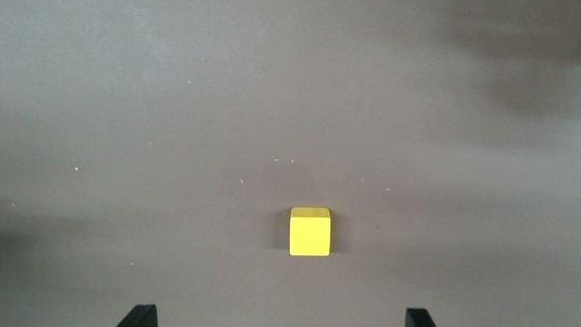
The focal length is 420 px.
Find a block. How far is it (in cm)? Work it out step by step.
Pixel: (311, 231)
Edges: (289, 232), (330, 232)
Size in pixels = 330 - 289 = 41 px
Real size ≈ 5.1 cm
Distance from the camera = focal length * real size / size in pixels = 420 * 5.1 / 41 = 52.2 cm
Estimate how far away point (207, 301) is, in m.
0.587
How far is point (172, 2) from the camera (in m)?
0.521
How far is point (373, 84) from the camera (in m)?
0.538
